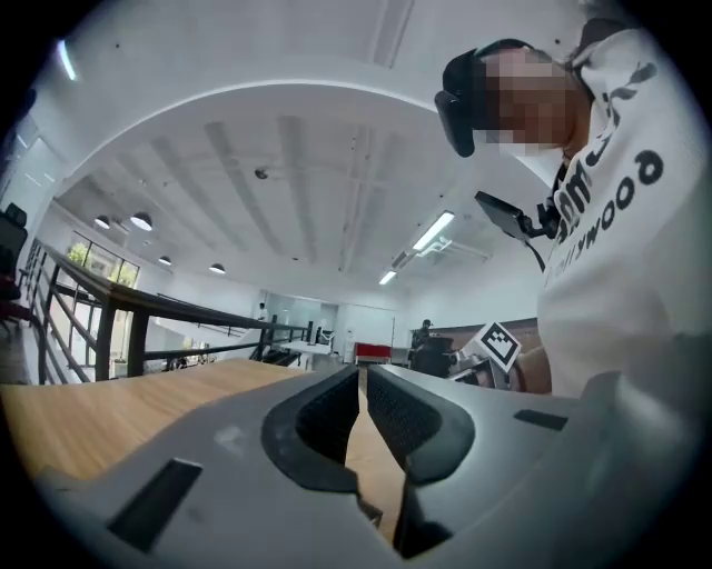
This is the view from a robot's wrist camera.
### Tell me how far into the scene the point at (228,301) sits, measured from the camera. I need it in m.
Around 5.01 m.

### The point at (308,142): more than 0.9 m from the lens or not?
Yes.

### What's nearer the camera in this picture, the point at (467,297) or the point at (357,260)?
The point at (467,297).

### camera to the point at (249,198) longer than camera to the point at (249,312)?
No.

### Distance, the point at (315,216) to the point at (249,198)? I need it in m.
Around 1.74 m.

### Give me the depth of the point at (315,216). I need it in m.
Around 3.80 m.

